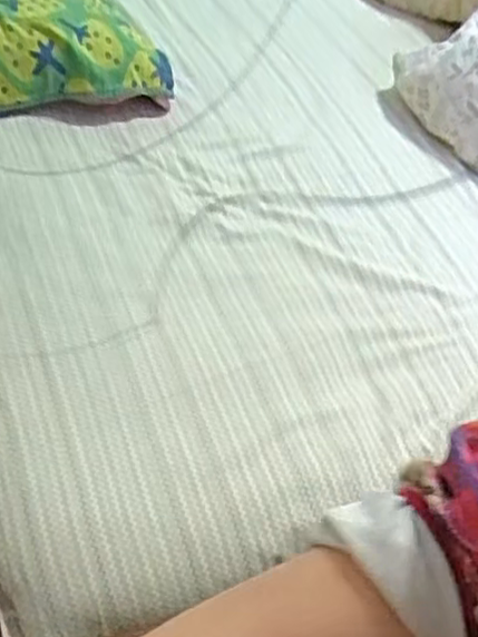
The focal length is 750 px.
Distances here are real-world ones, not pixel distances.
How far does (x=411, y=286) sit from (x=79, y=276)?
42.6cm

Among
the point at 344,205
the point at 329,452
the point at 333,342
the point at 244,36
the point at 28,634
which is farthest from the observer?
the point at 244,36

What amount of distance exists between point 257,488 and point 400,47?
836 millimetres

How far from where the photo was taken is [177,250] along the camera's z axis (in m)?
0.987

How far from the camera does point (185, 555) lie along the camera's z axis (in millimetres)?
719

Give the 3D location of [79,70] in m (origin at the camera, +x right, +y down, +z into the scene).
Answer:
(-0.227, -0.340, 1.104)

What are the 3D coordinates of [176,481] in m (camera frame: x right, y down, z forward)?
(-0.064, 0.169, 0.761)

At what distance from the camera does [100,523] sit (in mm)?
710

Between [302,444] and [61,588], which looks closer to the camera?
[61,588]

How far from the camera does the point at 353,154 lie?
118.5 cm

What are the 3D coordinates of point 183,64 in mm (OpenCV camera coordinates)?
(-97, -400, 1298)

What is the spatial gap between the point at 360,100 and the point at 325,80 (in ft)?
0.203

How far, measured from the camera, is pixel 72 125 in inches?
43.86

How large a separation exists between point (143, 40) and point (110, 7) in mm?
77

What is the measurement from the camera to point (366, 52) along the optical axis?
131.8 centimetres

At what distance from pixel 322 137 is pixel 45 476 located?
2.274ft

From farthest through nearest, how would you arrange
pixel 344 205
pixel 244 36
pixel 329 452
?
pixel 244 36 → pixel 344 205 → pixel 329 452

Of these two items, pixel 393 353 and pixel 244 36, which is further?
pixel 244 36

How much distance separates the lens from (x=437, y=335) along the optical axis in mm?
986

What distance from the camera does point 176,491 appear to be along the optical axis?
0.753 meters

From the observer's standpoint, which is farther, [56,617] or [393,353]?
[393,353]

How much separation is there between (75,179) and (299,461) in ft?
1.611

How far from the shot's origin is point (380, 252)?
1077 millimetres
